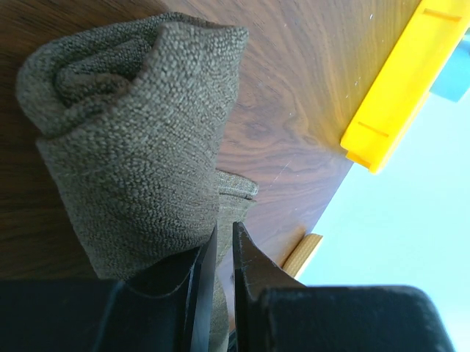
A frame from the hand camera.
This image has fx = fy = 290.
The cloth at pixel 129,100: nearer than 5.9 in to the end effector's fingertips?
Options: No | Yes
Yes
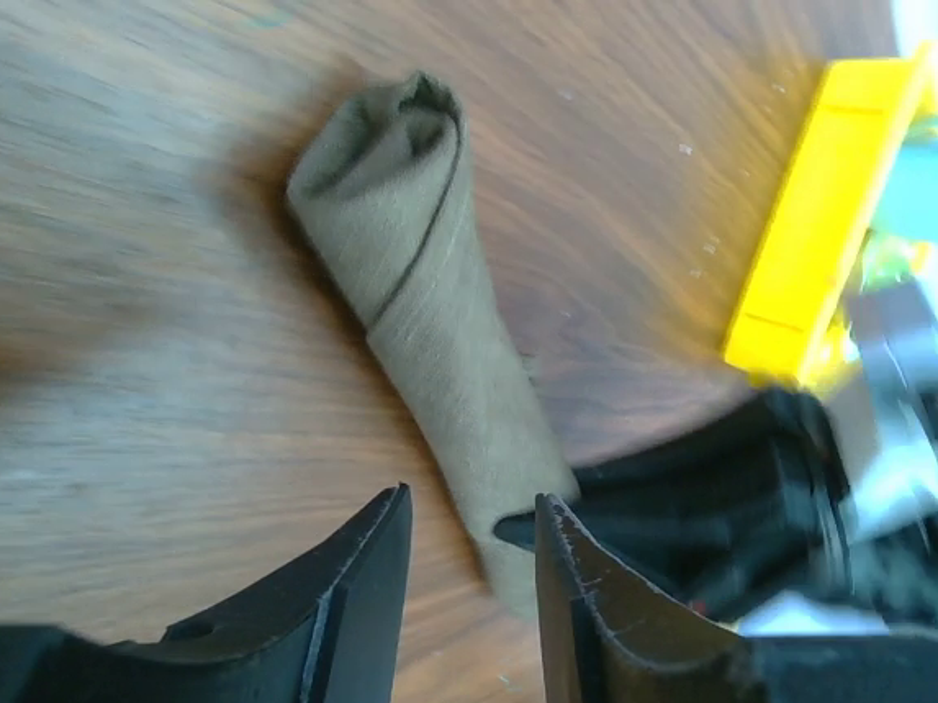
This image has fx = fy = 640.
The cloth at pixel 382,197: nearer than 1.5 in to the end effector's fingertips?
Options: Yes | No
No
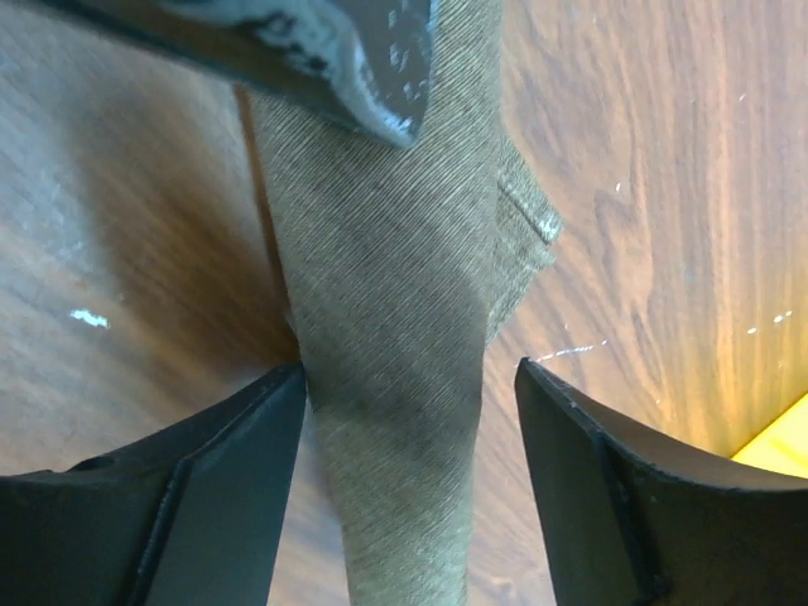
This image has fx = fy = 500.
The cloth at pixel 394,234: nearer than 1 in to the end effector's fingertips?
Options: No | Yes
No
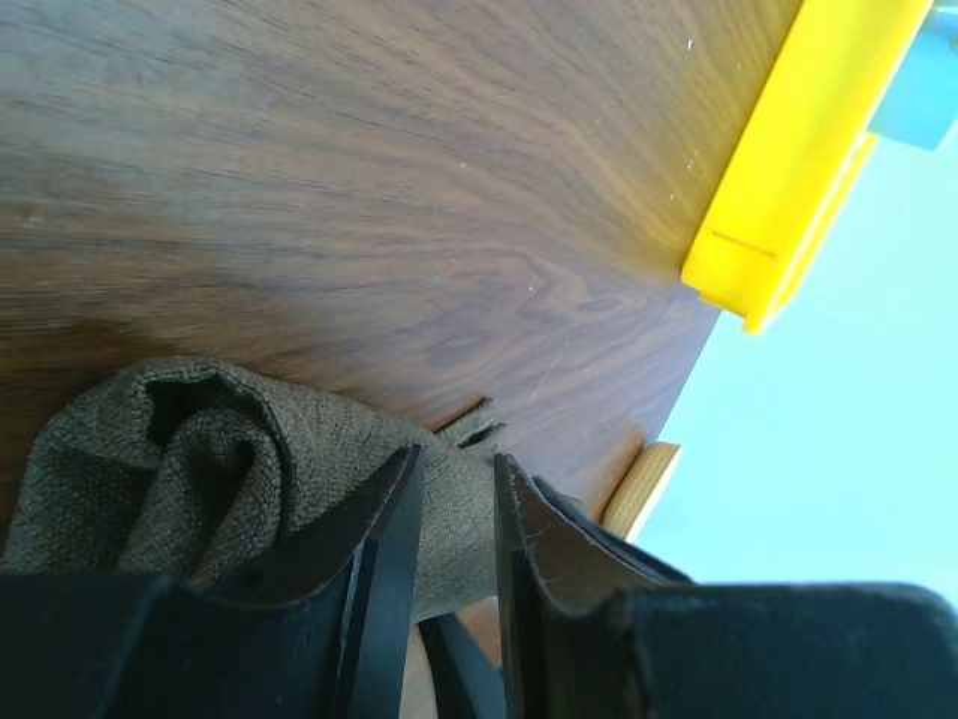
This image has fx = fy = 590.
The cloth at pixel 187,463: nearer than 4 in to the end effector's fingertips?
Options: Yes | No
Yes
